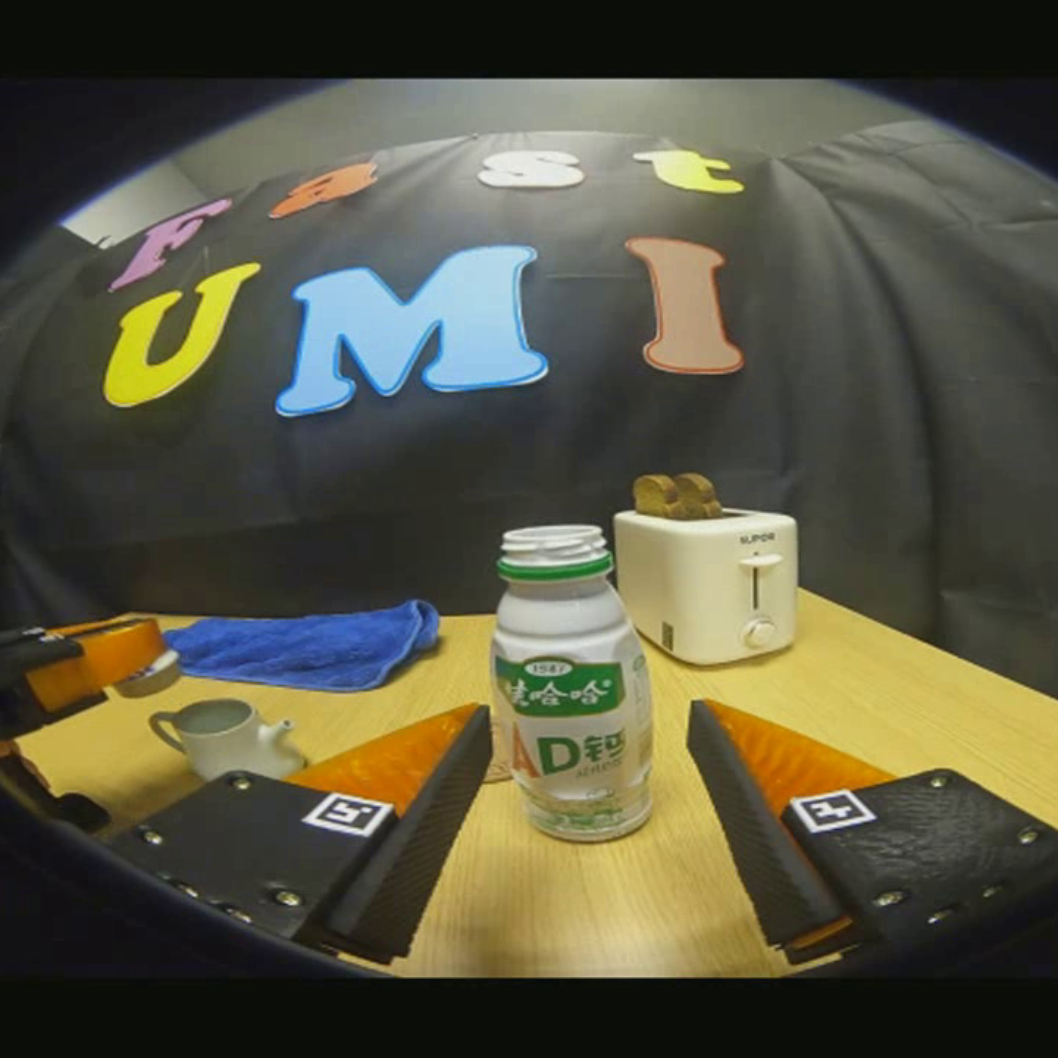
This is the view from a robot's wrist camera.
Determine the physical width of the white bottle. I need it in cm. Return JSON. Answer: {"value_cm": 5.7}
